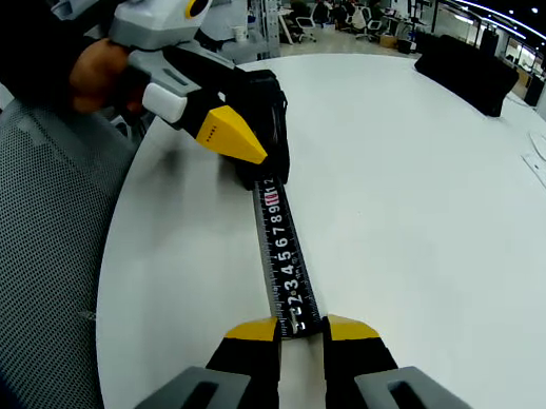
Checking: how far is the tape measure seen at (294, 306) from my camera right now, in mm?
approximately 118mm

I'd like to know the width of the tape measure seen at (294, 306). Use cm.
approximately 2.4cm

